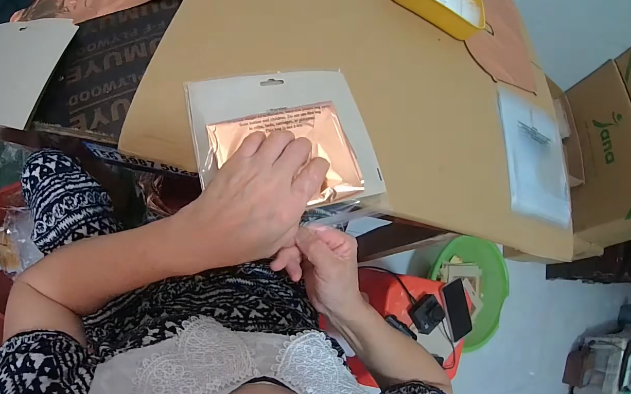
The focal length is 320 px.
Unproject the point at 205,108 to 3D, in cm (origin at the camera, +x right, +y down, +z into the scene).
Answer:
(-12.2, -10.1, 33.0)

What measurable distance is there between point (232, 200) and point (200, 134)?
10.5 cm

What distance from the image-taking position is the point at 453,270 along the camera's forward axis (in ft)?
4.077

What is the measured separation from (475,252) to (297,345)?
1686mm

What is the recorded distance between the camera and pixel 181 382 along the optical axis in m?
0.196

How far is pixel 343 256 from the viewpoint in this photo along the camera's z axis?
1.109 ft

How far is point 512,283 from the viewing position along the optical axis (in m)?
1.301

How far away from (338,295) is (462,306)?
0.612 metres

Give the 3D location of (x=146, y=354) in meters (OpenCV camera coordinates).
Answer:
(-0.133, 0.132, 0.208)

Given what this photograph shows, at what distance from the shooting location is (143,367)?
0.640ft

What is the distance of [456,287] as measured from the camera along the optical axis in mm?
752

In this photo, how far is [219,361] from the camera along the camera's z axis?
231 mm

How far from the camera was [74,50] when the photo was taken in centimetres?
30.3

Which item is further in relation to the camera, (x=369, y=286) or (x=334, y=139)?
(x=369, y=286)

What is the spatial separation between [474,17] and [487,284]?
4.248 feet

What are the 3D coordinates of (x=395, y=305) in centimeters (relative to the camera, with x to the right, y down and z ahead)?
(20.0, 26.0, 71.9)

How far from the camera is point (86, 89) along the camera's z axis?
29.7 cm

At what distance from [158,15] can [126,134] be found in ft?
0.649

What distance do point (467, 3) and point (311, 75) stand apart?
0.370 metres
